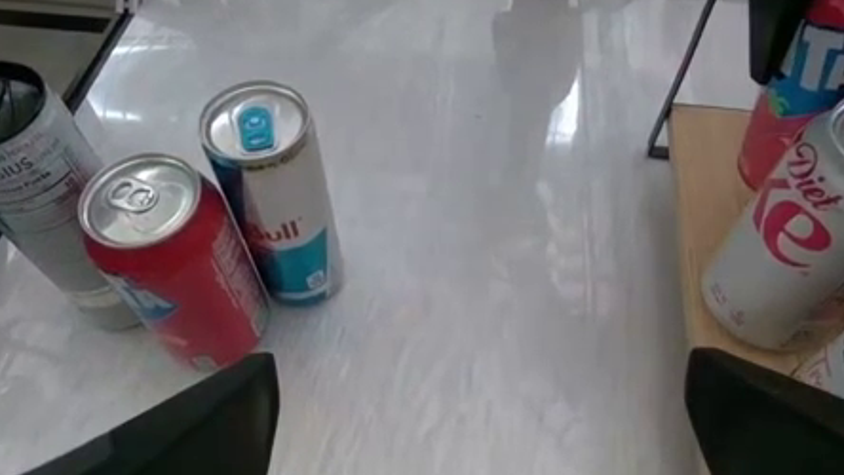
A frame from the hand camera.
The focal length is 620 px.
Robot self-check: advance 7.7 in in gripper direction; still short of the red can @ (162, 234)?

no

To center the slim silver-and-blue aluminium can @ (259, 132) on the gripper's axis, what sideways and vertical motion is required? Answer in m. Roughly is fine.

Go 0.08 m to the left and 0.02 m up.

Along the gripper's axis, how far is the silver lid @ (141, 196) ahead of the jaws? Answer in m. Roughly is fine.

Approx. 0.17 m.

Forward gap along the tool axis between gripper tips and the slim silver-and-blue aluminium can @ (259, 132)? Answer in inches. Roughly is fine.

Approx. 7 in.

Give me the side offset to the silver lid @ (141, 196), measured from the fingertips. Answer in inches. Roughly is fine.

Something like 5 in to the left.

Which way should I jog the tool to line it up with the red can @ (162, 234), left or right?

I'm going with left.

